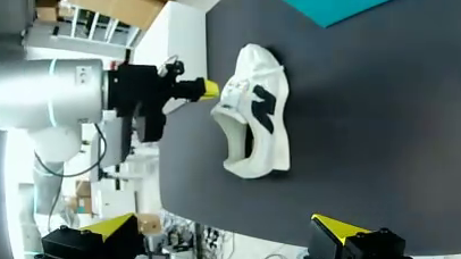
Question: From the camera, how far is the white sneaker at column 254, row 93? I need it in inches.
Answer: 17.9 inches.

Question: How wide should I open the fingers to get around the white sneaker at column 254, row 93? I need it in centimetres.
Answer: 14.1 centimetres.

